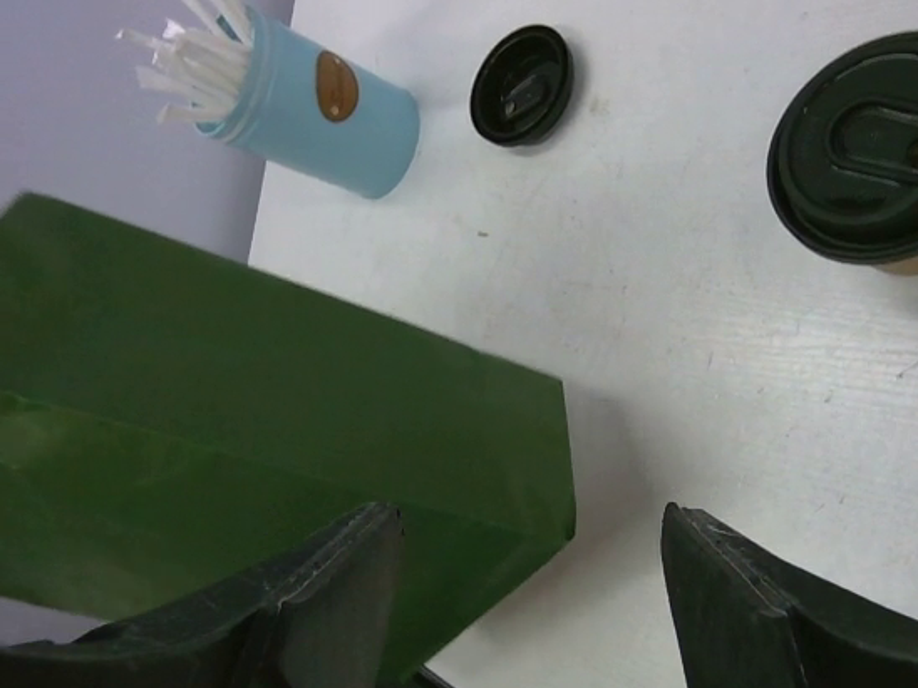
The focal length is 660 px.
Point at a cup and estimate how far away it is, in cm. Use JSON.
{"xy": [310, 112], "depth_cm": 51.5}
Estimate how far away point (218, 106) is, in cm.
47.6
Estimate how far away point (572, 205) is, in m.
0.468
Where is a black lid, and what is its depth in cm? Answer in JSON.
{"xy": [895, 149], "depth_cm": 24.1}
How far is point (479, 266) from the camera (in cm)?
52.5
